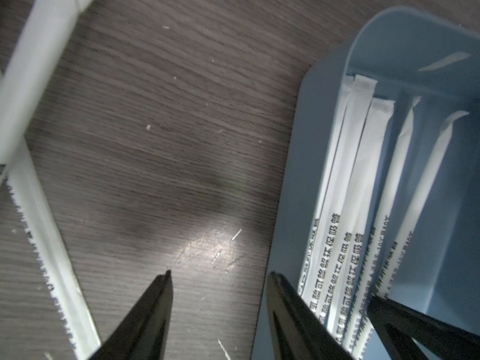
> Relative to the gripper, how far over to the left or right is the shallow blue-grey plastic storage box at (x=445, y=283)?
1) left: 195 mm
2) right: 195 mm
2
> The shallow blue-grey plastic storage box at (x=445, y=283) — how far ahead of the fingertips along the approach axis?
1) 50 mm
2) 104 mm
3) 35 mm
4) 72 mm
1
